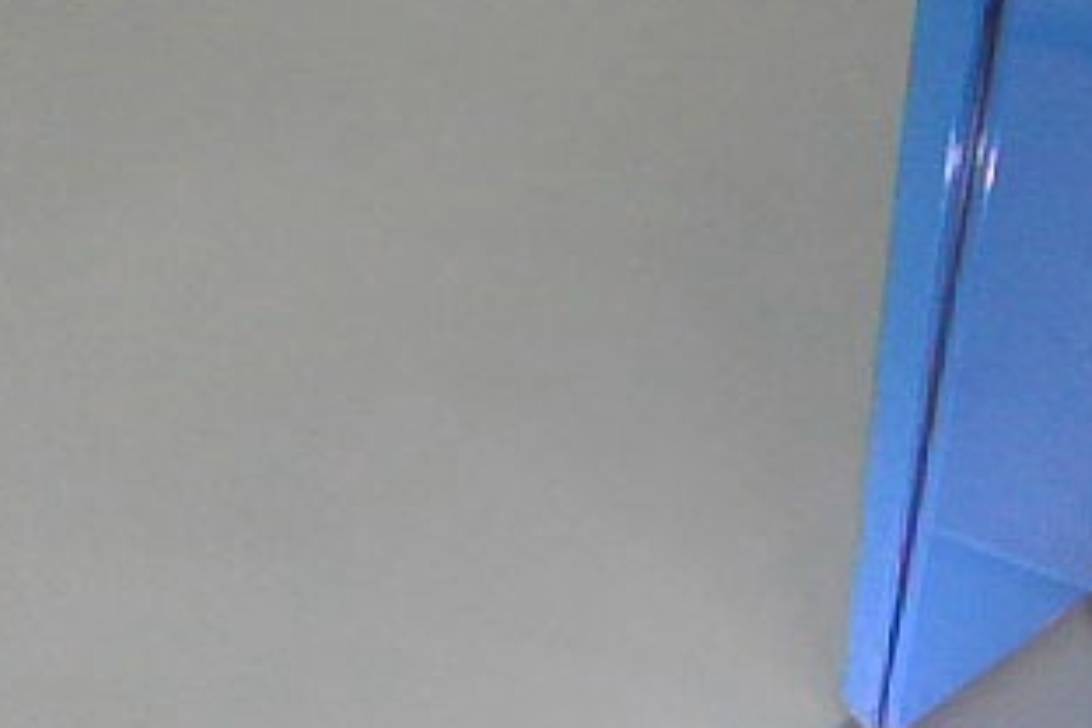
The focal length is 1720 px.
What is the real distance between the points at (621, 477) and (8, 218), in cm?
70.1
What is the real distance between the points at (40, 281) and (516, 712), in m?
0.67
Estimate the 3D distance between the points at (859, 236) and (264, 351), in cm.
56.6
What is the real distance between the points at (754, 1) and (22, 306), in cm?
80.2
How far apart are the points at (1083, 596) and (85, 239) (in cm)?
100.8
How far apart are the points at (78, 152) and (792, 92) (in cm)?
73.4
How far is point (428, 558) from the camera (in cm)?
144.2
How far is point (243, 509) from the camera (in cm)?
146.2
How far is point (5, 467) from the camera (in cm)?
151.9
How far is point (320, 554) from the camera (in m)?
1.44
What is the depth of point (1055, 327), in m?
0.98
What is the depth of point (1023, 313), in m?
0.94
